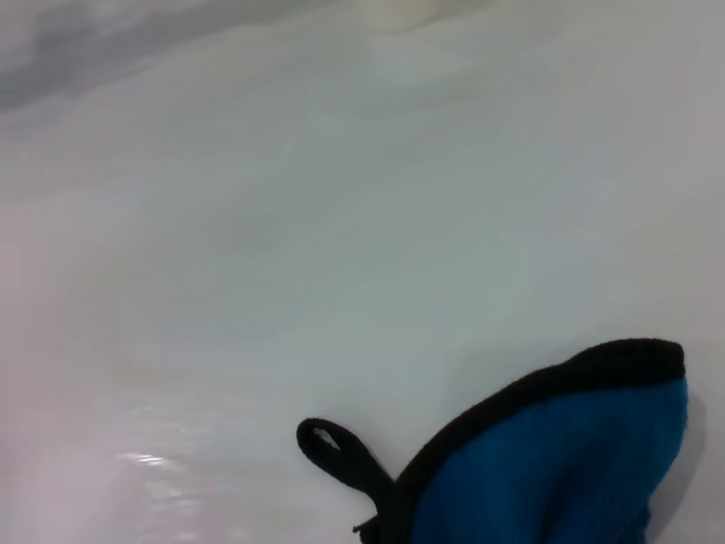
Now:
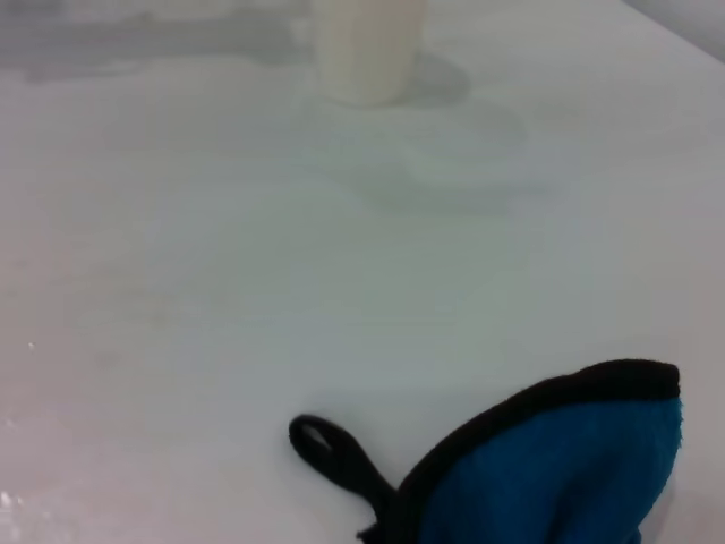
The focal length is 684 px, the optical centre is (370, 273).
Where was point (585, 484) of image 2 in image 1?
moved
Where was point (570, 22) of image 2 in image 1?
out of view
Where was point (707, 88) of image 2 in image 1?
out of view
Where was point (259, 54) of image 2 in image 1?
out of view
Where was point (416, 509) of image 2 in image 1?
moved
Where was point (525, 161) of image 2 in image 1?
out of view
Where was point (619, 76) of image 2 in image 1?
out of view
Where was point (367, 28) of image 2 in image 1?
out of view
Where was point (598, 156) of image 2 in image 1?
out of view
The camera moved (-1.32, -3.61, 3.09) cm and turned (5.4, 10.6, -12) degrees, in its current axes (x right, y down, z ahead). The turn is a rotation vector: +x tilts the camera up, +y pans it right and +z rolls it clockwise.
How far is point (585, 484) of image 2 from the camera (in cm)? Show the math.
Match in image 1: it moved, so can't triangulate
Depth ~ 22.6 cm
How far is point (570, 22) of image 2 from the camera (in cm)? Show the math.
Match in image 1: out of view, so can't triangulate
Depth ~ 45.5 cm
